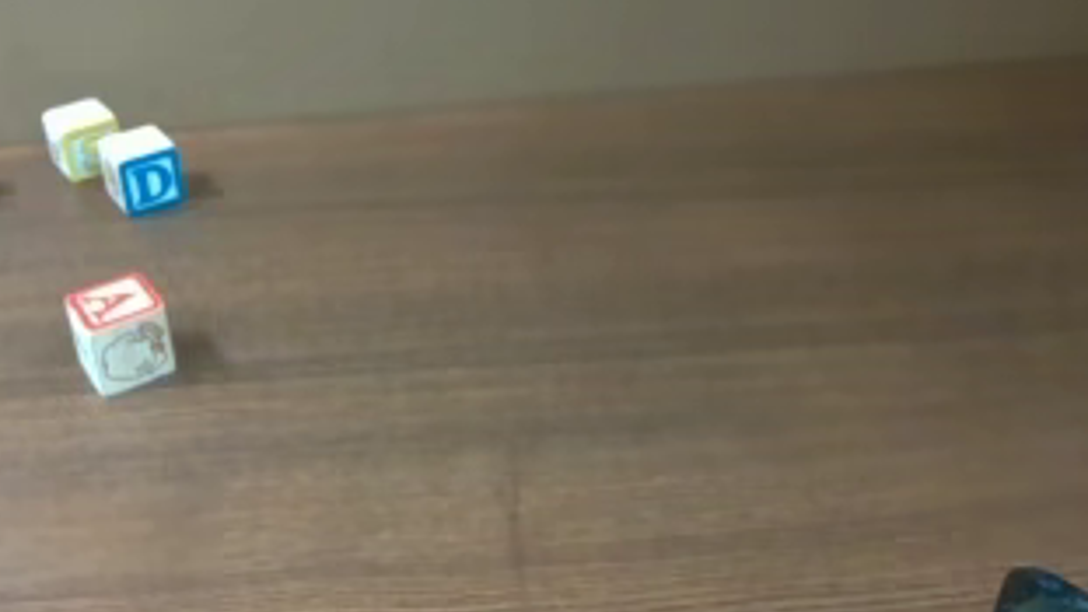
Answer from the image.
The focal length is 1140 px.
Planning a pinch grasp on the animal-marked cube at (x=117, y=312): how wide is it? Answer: Roughly 3.2 cm.
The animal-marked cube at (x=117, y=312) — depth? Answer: Roughly 42.0 cm.
